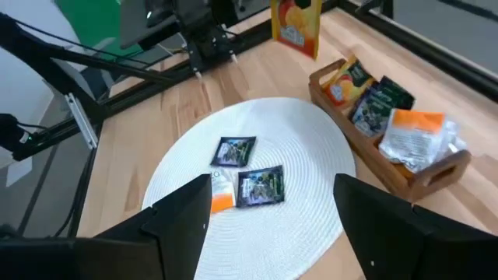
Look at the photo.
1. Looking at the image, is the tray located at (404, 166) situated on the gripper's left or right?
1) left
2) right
2) right
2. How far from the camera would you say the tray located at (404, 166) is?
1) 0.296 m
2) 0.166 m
1) 0.296 m
